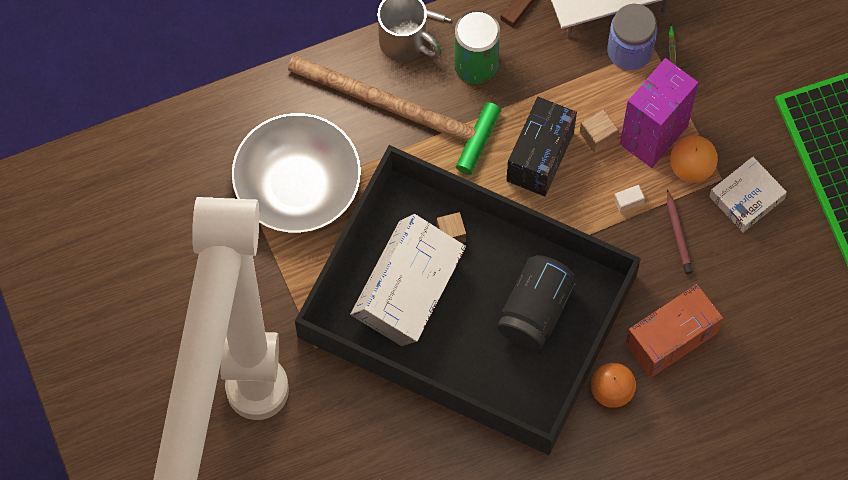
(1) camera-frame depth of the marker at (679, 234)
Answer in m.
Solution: 3.54
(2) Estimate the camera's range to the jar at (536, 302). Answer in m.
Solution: 3.43
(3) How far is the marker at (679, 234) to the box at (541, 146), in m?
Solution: 0.24
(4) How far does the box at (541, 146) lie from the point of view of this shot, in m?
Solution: 3.52
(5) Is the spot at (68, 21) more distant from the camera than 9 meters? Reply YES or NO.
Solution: NO
